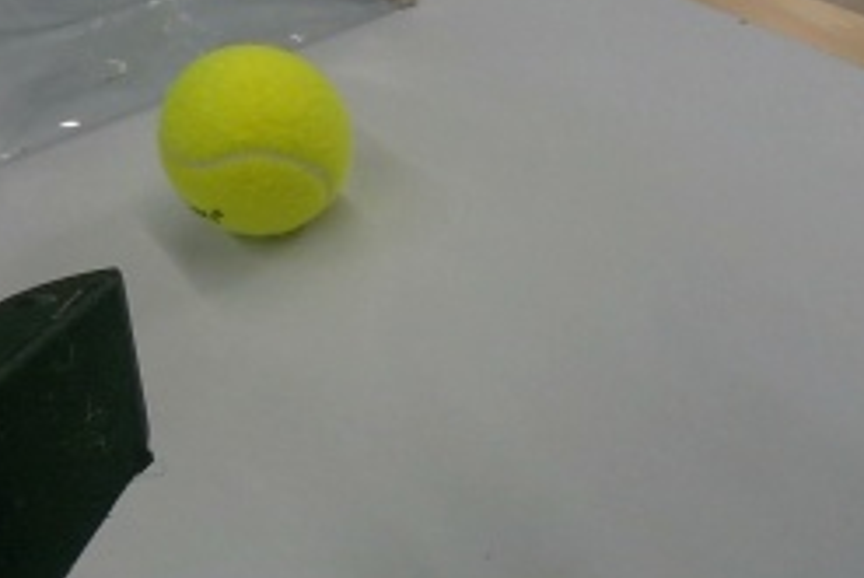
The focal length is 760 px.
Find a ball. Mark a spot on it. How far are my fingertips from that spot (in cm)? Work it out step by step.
Where the fingertips would meet: at (520, 352), depth ~ 11.2 cm
Ball: at (253, 138), depth ~ 24.2 cm
Ahead = object depth - fingertip depth = 24.2 - 11.2 = 13.0 cm
Right of the fingertips ~ -7.5 cm
Down from the fingertips ~ -6.0 cm
Total distance = sqrt(ahead**2 + right**2 + down**2) = sqrt(13.0**2 + (-7.5)**2 + (-6.0)**2) = 16.2 cm
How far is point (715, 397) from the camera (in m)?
0.233
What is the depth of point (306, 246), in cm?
28.2
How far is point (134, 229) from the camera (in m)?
0.290
